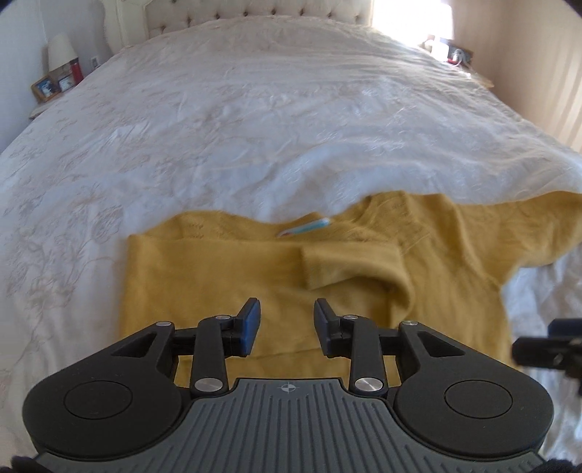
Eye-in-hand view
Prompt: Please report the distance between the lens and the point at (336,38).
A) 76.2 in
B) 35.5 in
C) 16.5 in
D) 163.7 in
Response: B) 35.5 in

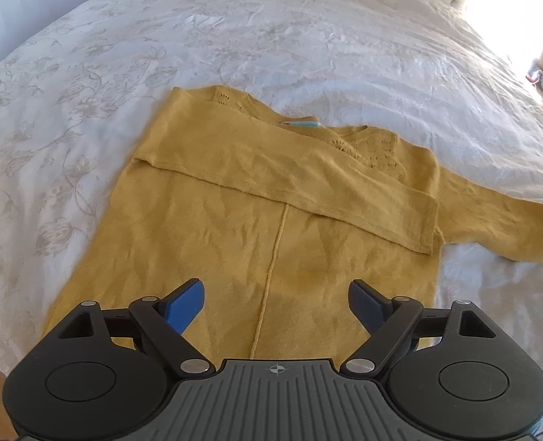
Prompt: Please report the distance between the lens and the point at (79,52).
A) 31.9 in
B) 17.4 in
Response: B) 17.4 in

